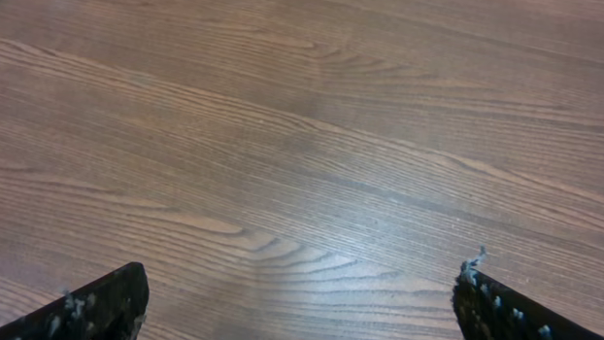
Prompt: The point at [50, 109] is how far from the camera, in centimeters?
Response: 41.0 centimeters

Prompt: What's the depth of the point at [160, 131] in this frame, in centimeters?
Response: 40.4 centimeters

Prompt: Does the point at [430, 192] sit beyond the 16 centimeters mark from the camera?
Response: yep

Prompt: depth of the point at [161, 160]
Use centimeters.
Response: 39.0 centimeters

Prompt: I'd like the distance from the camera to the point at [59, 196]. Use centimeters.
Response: 37.1 centimeters

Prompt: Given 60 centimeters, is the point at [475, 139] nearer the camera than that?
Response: yep

